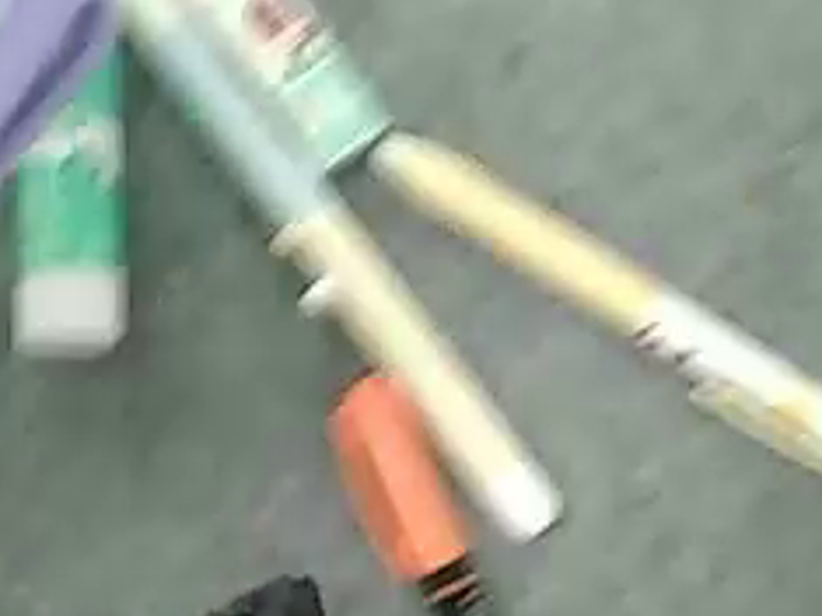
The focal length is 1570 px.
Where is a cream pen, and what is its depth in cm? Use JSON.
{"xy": [666, 327], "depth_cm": 33.9}
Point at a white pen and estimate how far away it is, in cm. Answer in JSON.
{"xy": [372, 327], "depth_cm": 32.2}
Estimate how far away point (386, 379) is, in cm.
32.3
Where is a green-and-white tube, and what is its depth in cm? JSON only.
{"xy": [257, 29], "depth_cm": 33.1}
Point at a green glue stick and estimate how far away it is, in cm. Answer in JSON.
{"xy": [71, 222], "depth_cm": 30.4}
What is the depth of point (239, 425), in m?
0.32
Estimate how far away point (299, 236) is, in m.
0.32
